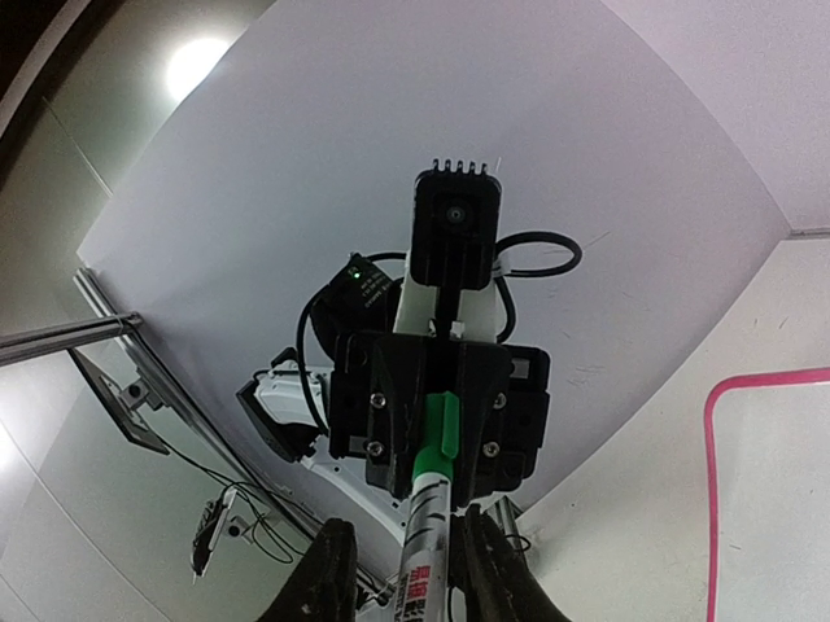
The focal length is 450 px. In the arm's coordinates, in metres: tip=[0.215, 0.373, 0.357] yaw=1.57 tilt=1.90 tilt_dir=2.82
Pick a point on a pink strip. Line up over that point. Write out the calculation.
Pink strip: pixel (719, 391)
Going straight down, the gripper lands at: (415, 535)
Gap right in the image ≈ 0.126 m
Gap up in the image ≈ 0.103 m
Image right, in the arm's axes = (cos(yaw), sin(yaw)) = (cos(1.57), sin(1.57)) = (0.001, 1.000)
Image up, in the arm's axes = (-sin(yaw), cos(yaw)) = (-1.000, 0.001)
Move = gap right × image right + gap up × image up = 0.126 × (0.001, 1.000) + 0.103 × (-1.000, 0.001) = (-0.103, 0.126) m
Target = tip + move = (0.215, 0.373) + (-0.103, 0.126) = (0.112, 0.499) m
Distance to move = √((-0.103)² + 0.126²) = 0.163 m
Lined up before moving (within 0.02 m)? 0.163 ≥ 0.02, so no
